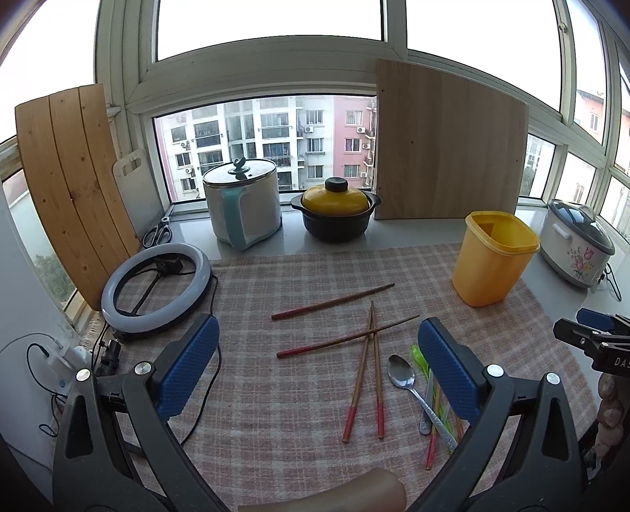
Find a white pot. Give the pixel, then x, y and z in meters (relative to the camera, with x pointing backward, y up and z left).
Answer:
(244,203), at (-0.447, 0.101, 0.136)

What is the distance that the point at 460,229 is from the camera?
0.58 m

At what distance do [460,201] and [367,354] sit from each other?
530 millimetres

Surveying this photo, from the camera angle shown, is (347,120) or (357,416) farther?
(347,120)

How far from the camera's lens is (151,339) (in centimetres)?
31.6

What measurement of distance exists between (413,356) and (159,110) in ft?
2.48

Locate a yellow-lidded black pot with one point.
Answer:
(335, 214)

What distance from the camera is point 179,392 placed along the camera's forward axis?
6.9 cm

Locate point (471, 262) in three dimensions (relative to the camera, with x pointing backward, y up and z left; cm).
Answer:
(-34.4, -1.3, -25.7)

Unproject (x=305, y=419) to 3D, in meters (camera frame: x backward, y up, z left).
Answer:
(-0.244, -0.195, 0.012)

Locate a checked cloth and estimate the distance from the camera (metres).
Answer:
(275,415), 0.249 metres

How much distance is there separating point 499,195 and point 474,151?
0.19 m

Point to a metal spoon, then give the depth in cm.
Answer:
[401, 375], 28.0 cm

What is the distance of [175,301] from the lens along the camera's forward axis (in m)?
0.34

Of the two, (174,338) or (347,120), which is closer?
(174,338)

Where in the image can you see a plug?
(58, 355)

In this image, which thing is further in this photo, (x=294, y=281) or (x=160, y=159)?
(x=160, y=159)

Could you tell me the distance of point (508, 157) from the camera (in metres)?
0.52

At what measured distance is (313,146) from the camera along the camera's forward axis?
59.9cm

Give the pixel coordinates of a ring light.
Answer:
(157,282)

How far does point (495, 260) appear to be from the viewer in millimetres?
293

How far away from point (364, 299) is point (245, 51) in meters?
0.57

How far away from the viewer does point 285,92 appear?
478 millimetres
